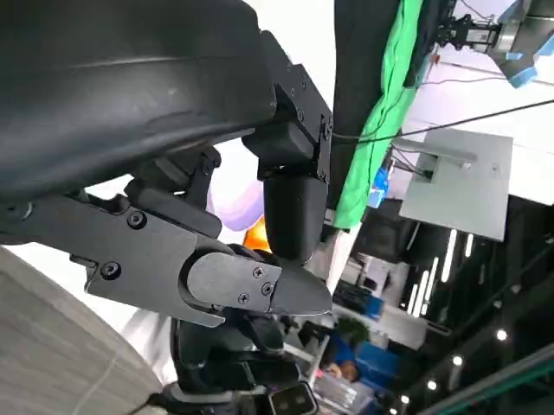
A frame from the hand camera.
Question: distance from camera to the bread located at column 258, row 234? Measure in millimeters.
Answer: 462 millimeters

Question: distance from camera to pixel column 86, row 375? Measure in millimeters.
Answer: 1246 millimeters

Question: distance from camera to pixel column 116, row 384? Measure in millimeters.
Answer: 1427 millimeters

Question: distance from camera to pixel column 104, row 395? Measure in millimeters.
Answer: 1374 millimeters

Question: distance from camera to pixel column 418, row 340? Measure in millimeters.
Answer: 4502 millimeters

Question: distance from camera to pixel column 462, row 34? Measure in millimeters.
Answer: 877 millimeters

